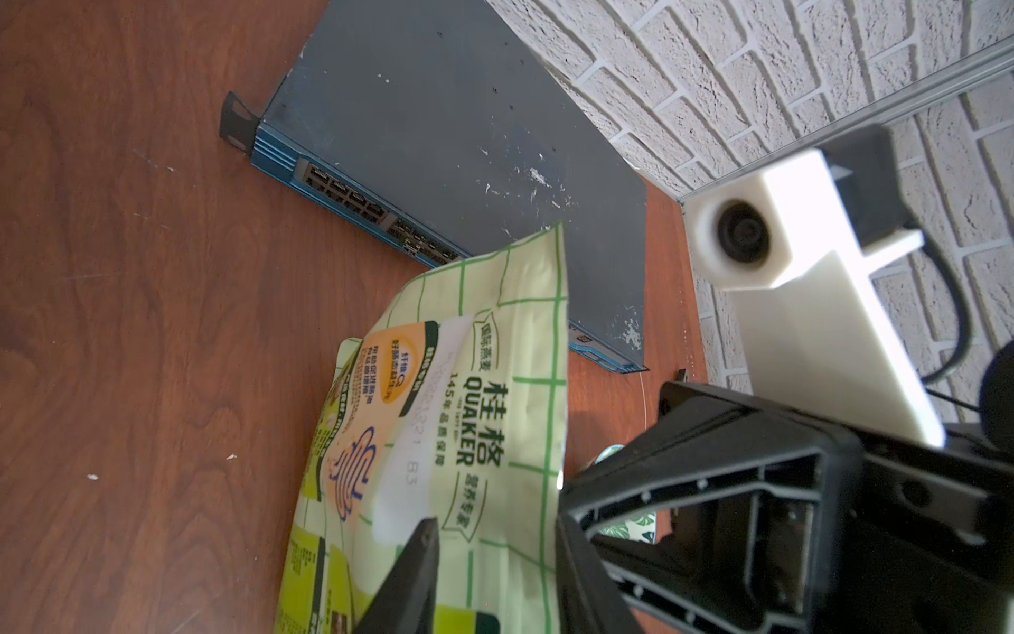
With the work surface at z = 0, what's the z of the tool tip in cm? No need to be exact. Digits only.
20
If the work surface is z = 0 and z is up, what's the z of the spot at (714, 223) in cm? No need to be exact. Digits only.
24
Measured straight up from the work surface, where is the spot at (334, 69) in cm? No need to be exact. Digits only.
4
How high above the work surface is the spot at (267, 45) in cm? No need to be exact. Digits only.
0
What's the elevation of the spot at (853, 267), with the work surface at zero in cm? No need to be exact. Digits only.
27
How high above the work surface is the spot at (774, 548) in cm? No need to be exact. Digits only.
24
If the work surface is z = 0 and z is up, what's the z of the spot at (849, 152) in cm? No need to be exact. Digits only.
27
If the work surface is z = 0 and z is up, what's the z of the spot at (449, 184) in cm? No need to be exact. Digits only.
4
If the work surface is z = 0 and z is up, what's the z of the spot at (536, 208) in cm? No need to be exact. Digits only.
4
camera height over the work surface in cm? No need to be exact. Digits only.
28
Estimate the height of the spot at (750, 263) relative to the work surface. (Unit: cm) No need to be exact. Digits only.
25
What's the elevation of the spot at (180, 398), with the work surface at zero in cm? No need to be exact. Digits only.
0
